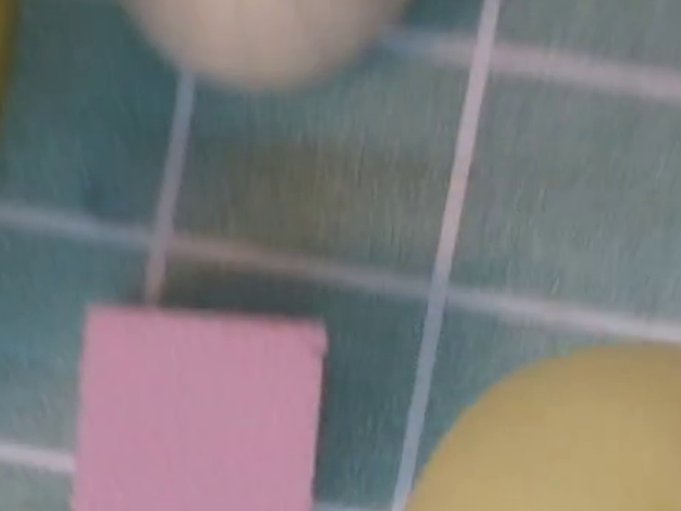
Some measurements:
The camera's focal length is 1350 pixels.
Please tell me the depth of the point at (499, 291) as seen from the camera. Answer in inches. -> approximately 9.2 in
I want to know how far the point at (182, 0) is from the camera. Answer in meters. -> approximately 0.200 m
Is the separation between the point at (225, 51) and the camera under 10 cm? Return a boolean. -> false
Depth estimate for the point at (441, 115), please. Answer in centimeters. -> approximately 23.2 cm
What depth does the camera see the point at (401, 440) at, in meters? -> approximately 0.231 m
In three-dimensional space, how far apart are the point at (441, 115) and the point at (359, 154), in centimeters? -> approximately 1.5 cm
